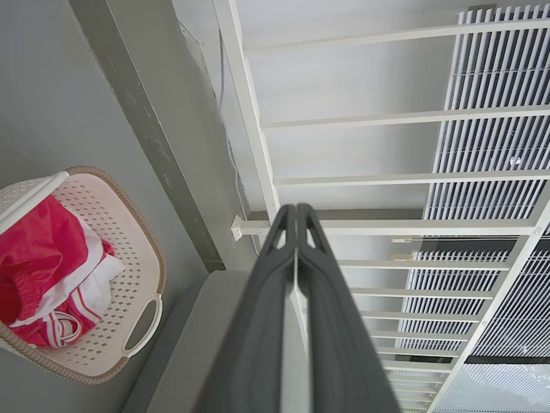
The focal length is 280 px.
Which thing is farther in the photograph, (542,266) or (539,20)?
(542,266)

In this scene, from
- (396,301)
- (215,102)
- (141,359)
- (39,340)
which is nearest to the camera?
(39,340)

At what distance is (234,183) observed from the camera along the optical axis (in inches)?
41.82

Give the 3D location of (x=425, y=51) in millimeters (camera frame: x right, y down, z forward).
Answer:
(439, -450, 776)

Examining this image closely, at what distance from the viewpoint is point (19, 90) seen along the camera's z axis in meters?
0.419

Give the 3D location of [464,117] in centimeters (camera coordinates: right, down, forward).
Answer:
(44.4, -20.8, 62.9)

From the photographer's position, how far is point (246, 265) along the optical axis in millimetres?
1168

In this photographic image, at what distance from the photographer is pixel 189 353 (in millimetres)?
607

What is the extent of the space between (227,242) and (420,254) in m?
0.748

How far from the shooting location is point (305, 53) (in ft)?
2.734

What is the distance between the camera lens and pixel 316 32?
2.552 feet

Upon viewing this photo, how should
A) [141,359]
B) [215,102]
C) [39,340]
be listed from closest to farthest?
[39,340]
[141,359]
[215,102]

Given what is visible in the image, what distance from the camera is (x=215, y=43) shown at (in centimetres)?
83.0

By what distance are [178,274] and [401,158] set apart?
2.792ft

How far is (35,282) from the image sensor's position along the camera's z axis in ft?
1.227

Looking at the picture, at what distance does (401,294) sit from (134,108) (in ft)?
3.788

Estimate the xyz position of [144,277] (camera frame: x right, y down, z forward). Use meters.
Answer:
(-0.246, 0.134, 0.538)

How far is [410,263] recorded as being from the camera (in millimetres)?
1040

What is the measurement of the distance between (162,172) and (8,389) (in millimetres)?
490

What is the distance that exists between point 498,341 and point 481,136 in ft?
4.160

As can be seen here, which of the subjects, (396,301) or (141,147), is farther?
(396,301)

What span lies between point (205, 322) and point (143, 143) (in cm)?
44.5

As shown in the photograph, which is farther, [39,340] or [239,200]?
[239,200]
